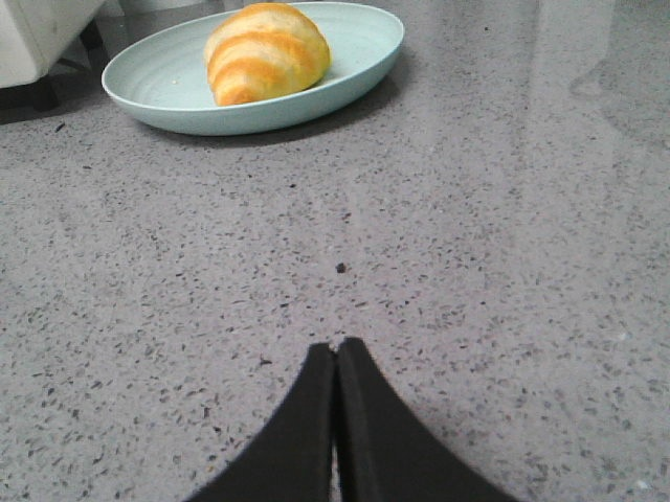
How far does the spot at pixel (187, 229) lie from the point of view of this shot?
roughly 23.7 centimeters

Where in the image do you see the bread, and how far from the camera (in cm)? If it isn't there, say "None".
(266, 52), 31.4 centimeters

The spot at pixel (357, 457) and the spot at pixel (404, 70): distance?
roughly 32.7 centimeters

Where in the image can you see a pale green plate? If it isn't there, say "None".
(158, 89)

